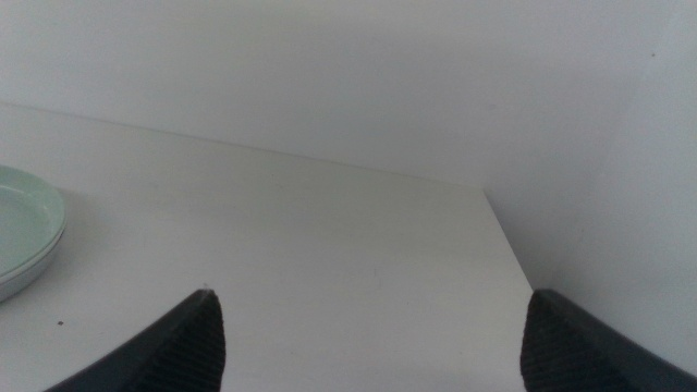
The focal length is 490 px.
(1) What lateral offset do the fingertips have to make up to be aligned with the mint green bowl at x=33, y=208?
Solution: left 27.2 centimeters
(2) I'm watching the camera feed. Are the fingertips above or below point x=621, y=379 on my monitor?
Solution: above
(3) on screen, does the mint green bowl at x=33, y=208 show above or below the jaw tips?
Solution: above
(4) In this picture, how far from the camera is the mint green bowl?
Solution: 41.7 centimeters
